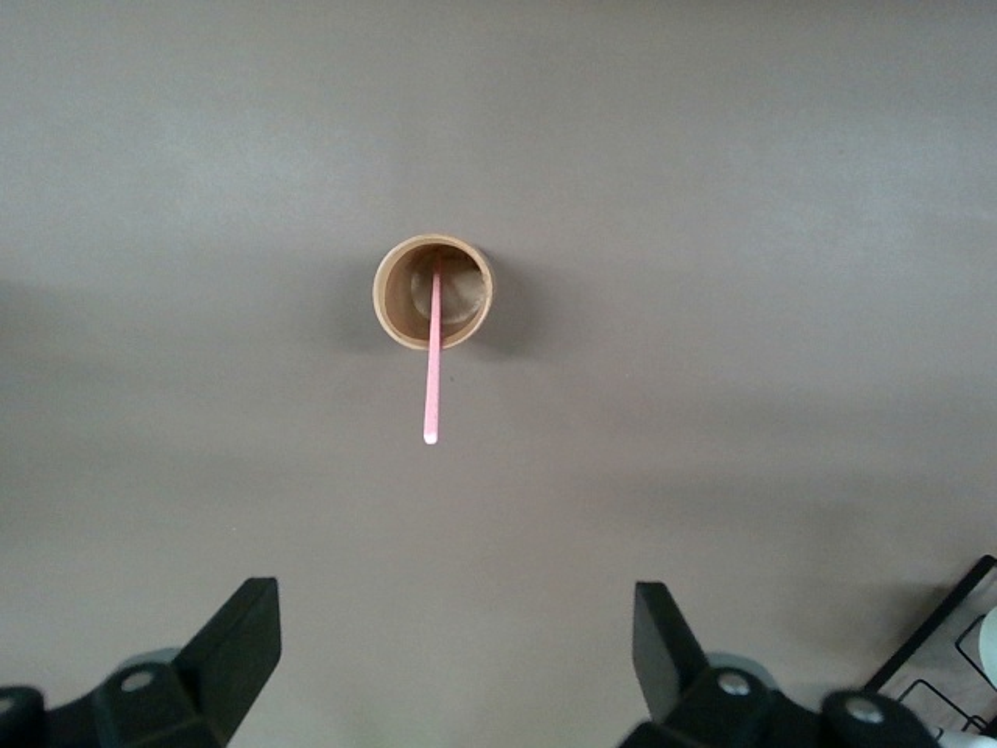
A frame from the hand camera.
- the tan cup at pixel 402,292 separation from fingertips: 35 centimeters
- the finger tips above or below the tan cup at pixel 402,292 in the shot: below
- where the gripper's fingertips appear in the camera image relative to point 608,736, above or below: above
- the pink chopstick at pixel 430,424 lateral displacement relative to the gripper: 3 centimeters to the left
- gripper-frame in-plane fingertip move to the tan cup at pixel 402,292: 7 centimeters to the left, 9 centimeters up
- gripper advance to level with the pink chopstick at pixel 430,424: 19 centimeters
